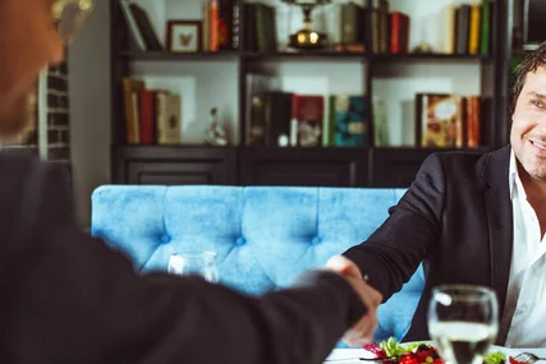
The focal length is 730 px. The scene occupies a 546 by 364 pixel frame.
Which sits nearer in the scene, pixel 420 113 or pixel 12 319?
pixel 12 319

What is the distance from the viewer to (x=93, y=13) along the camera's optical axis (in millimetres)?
4005

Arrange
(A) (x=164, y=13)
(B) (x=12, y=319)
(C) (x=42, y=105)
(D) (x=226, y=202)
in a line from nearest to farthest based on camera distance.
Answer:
(B) (x=12, y=319), (D) (x=226, y=202), (C) (x=42, y=105), (A) (x=164, y=13)

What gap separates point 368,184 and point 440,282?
81.2 inches

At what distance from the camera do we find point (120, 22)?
3860 millimetres

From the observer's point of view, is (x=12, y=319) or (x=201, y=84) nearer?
(x=12, y=319)

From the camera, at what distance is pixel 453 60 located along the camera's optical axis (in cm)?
383

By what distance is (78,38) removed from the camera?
153 inches

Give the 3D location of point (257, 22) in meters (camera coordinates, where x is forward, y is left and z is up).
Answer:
(3.78, 0.08, 0.82)

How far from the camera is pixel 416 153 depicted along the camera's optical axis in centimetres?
367

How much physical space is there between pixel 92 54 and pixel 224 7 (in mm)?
792

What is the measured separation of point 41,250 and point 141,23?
137 inches

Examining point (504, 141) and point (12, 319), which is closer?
point (12, 319)

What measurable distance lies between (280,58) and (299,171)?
64 cm

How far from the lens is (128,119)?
3.84 m

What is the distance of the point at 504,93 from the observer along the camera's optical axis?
3652 millimetres

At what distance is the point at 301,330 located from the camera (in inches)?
26.8

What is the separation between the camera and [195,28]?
391 cm

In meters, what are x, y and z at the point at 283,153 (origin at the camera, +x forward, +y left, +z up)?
(3.75, -0.05, 0.14)

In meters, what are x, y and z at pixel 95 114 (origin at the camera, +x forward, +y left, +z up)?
(4.07, 0.98, 0.37)

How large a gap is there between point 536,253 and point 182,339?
4.11ft

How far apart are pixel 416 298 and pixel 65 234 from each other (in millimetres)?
1357

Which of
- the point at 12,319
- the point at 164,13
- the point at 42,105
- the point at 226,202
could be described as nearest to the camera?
the point at 12,319
